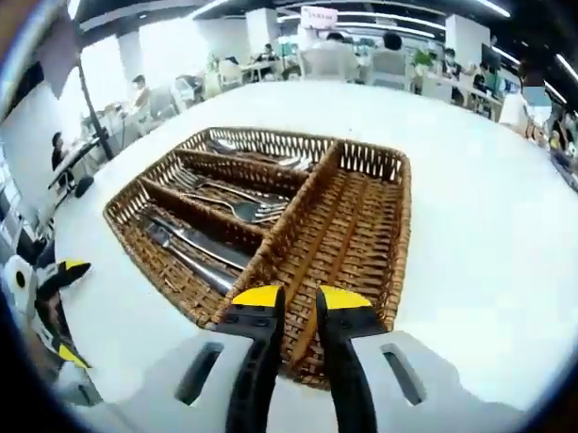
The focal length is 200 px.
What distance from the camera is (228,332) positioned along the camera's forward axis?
7.5 centimetres

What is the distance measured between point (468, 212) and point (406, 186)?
0.464ft

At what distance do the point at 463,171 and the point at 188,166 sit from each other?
499 mm

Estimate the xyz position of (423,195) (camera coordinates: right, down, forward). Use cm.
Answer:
(18.6, -2.6, 22.9)

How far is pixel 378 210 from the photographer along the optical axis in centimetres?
21.4

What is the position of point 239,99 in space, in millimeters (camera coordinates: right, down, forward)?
(-206, -475, 697)

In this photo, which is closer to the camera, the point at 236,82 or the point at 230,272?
the point at 230,272

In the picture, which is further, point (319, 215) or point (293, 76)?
point (293, 76)

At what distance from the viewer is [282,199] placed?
0.772 feet

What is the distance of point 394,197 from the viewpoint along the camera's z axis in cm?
22.3

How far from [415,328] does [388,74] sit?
7.343ft

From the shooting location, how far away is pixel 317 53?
1524 millimetres

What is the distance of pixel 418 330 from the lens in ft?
0.40

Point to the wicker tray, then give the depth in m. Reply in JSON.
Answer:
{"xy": [361, 236], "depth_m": 0.194}

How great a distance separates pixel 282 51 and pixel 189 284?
4572 mm

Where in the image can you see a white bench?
[493, 228]

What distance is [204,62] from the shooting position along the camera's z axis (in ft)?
10.58

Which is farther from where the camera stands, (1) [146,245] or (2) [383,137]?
(2) [383,137]

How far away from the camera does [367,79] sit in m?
1.66
